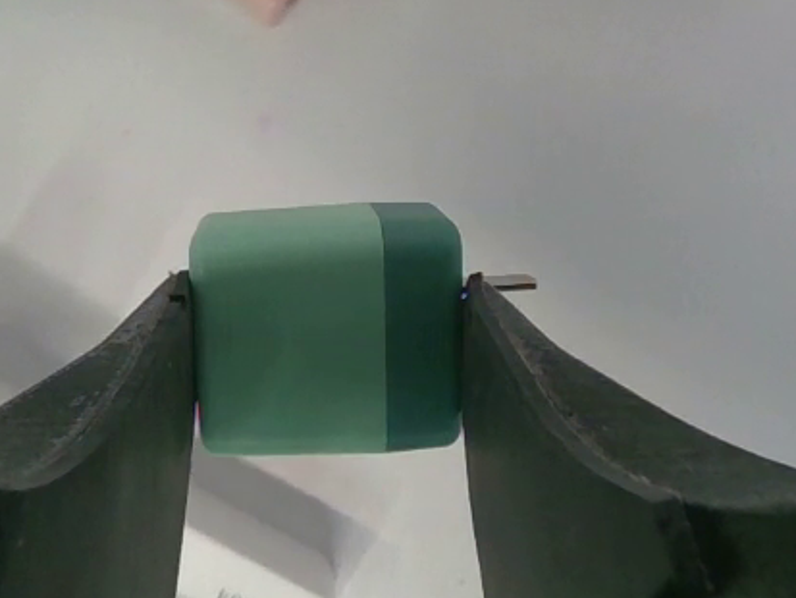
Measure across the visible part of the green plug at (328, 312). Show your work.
Real span ≈ 4.2 cm
Endpoints: (322, 205), (336, 453)
Span in pixels = sqrt((336 - 322)^2 + (453 - 205)^2) = 248 px
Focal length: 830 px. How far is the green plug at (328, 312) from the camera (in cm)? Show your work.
Depth = focal length * real span / span in pixels = 830 * 4.2 / 248 = 14.1 cm
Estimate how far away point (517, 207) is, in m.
0.273
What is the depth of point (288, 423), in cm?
13.9
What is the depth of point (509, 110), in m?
0.273
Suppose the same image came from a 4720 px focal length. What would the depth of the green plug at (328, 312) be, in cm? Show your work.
Depth = focal length * real span / span in pixels = 4720 * 4.2 / 248 = 79.9 cm
